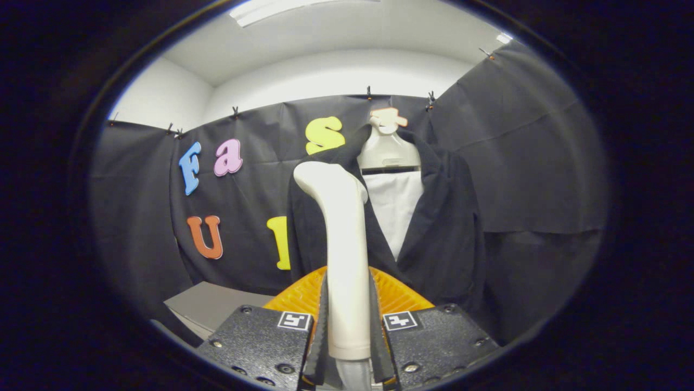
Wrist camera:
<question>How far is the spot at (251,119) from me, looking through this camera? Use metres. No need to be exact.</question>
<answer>0.37 m</answer>
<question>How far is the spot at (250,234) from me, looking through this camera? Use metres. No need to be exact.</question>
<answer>0.32 m</answer>
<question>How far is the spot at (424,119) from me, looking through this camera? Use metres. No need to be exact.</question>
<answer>0.38 m</answer>
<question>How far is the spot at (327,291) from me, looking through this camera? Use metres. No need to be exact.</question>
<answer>0.10 m</answer>
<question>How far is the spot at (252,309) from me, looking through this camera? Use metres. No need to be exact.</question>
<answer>0.06 m</answer>
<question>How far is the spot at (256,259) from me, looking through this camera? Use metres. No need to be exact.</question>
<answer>0.33 m</answer>
